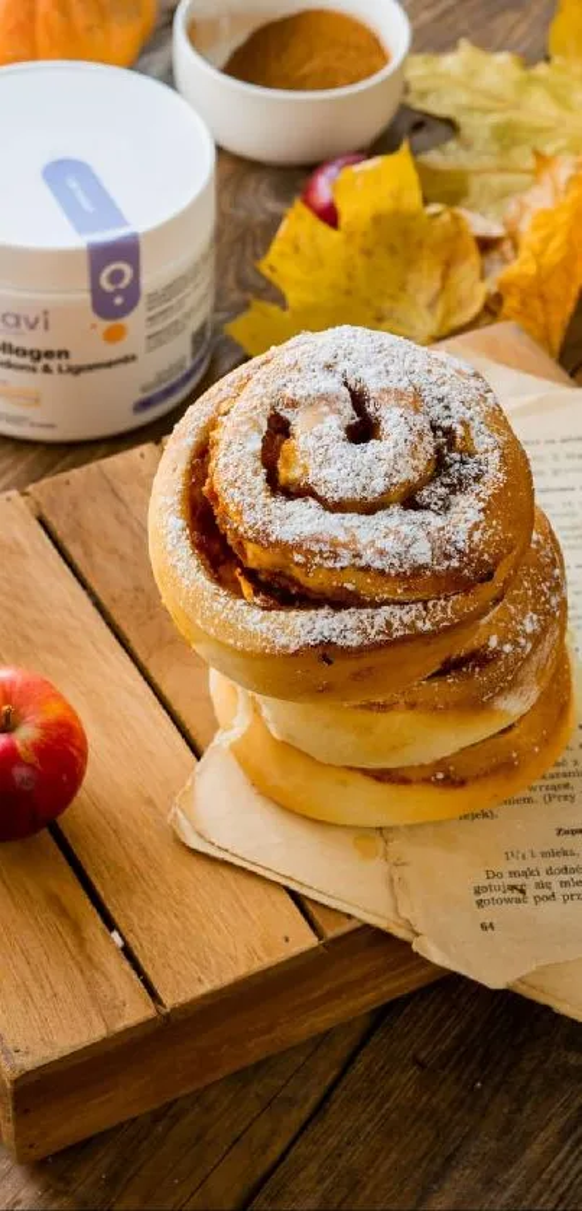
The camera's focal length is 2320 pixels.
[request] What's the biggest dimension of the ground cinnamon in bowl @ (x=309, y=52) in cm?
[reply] I'd say 5.5 centimeters.
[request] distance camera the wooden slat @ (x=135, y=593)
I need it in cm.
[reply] About 66.1 centimeters from the camera.
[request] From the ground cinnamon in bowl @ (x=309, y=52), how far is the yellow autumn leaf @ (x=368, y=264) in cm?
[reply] They're about 10.5 centimeters apart.
